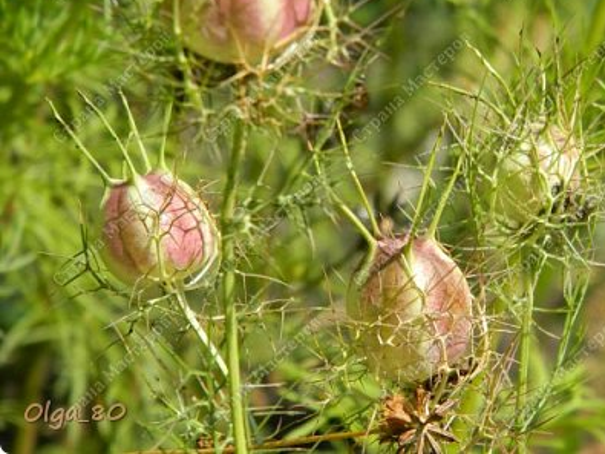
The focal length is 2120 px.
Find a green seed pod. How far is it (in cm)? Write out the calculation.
Location: (538, 174)
Edges: (503, 215), (570, 135)
Apparent size = sqrt((570 - 503)^2 + (215 - 135)^2) = 104 px
Real size: about 2.1 cm
Depth = focal length * real size / apparent size = 2120 * 2.1 / 104 = 42.8 cm
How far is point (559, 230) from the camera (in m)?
0.425
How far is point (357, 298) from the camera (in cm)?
39.5
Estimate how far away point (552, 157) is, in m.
0.418
